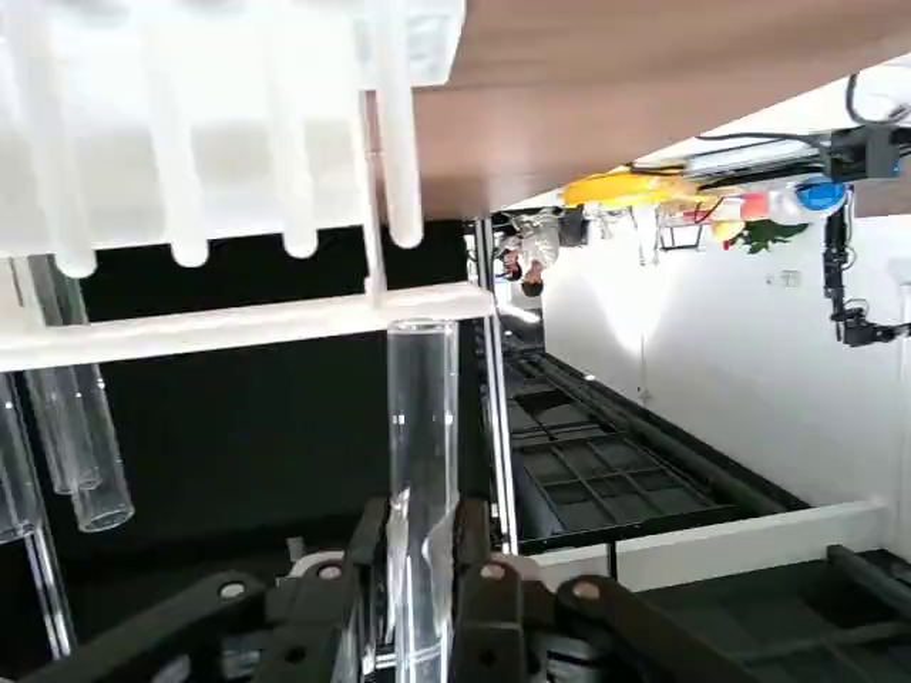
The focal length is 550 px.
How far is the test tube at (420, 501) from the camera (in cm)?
14.4
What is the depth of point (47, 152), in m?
0.137
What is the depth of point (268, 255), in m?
1.333
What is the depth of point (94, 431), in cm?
18.4
